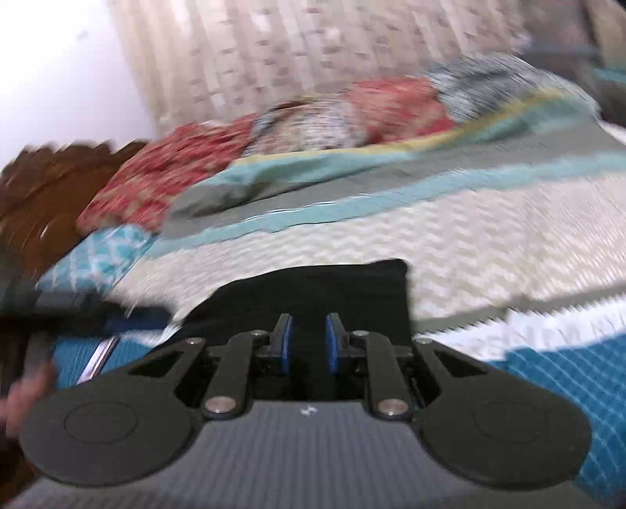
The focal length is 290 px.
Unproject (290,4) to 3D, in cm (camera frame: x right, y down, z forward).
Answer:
(-7.3, -116.9, 101.4)

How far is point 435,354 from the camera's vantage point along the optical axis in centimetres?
7.7

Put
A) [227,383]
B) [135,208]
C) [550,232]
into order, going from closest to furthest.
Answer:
[227,383] → [550,232] → [135,208]

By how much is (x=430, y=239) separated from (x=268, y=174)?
531 millimetres

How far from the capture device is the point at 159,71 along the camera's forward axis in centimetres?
129.0

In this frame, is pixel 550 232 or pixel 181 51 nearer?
pixel 550 232

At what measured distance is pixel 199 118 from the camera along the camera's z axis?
143.1cm

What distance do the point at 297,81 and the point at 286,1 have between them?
43.8cm

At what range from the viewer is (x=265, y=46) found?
3.804 ft

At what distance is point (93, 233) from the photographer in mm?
932

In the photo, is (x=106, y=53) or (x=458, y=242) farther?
(x=106, y=53)

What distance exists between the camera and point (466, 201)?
0.408m

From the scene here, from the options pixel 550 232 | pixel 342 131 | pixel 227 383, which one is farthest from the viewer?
pixel 342 131

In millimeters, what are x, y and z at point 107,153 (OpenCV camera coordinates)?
(-953, -472, 1105)

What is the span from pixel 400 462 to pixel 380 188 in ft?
1.933

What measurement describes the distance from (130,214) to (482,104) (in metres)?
1.186

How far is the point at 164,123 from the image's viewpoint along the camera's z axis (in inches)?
57.21

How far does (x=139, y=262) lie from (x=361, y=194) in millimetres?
680

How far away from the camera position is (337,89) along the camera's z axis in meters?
1.237

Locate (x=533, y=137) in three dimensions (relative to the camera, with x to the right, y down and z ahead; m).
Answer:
(0.542, -0.274, 0.503)

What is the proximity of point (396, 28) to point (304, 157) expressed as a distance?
927 millimetres

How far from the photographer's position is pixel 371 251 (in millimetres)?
421

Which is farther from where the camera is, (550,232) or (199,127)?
(199,127)
